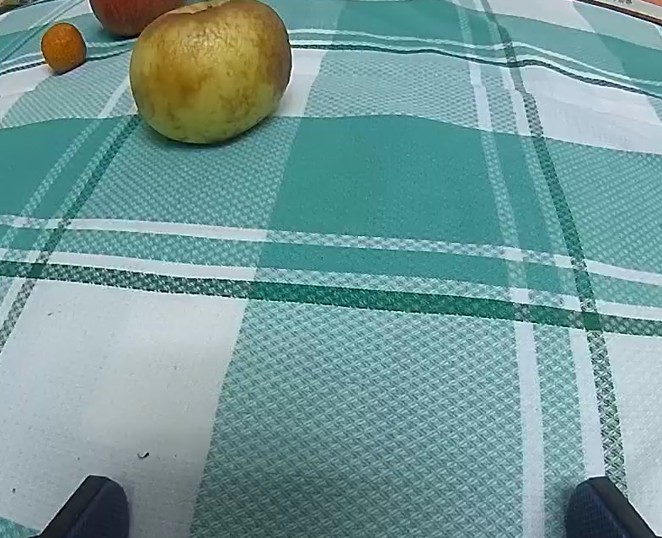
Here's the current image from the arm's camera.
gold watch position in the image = not in view
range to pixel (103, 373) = 129 mm
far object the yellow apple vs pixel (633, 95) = pixel (633, 95)
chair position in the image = no chair in this image
